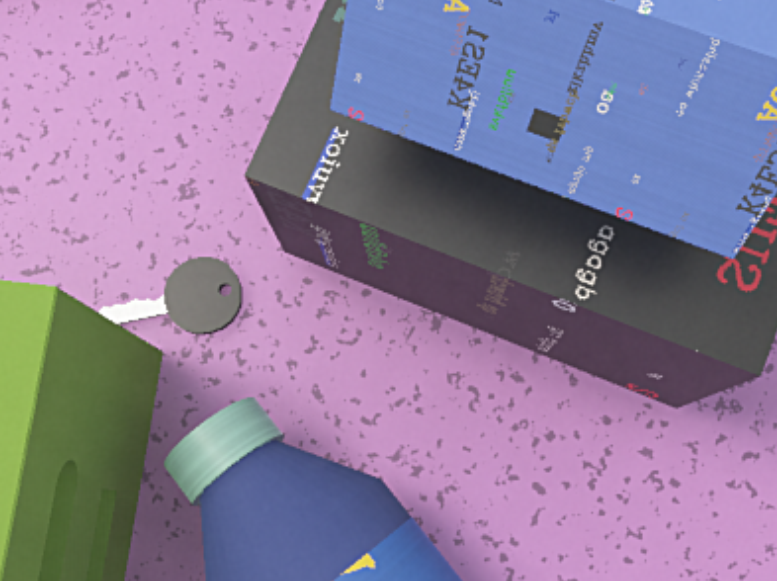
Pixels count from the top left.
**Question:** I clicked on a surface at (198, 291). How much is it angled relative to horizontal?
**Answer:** approx. 0°

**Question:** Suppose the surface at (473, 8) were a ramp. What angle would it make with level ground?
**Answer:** approx. 57°

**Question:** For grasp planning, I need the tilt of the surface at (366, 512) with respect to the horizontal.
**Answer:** approx. 48°

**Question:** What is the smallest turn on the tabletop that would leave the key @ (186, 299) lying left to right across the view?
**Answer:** approx. 3°

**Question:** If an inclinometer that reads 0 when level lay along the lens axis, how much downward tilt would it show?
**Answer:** approx. 76°

